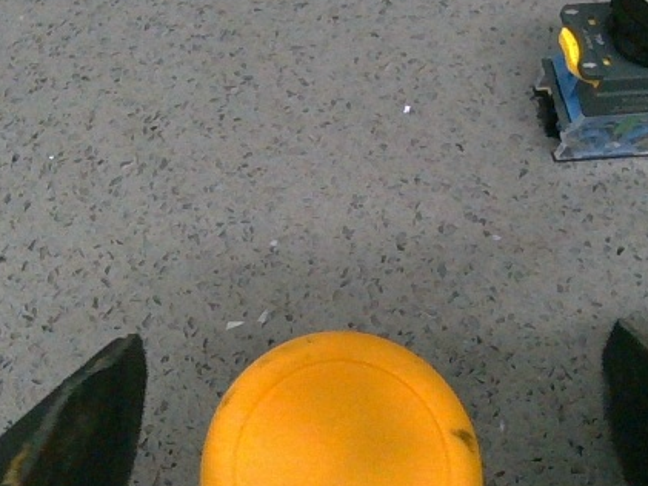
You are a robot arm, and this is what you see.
depth reading for the yellow button at <342, 462> - 8.0 cm
camera-to-pixel <431, 277> distance - 17.3 cm
camera-to-pixel <357, 123> distance - 19.5 cm
